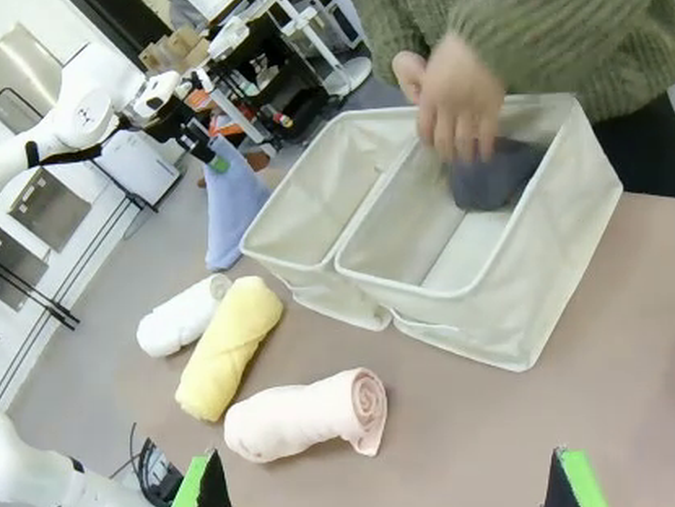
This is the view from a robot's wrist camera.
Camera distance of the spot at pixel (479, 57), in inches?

20.5 in

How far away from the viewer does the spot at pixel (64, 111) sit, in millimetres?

885 mm

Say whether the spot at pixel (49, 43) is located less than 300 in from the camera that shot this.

yes

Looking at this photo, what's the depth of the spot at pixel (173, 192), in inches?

168.7 in

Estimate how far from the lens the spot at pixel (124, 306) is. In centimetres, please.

363.2 cm

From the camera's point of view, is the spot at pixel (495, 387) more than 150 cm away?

no

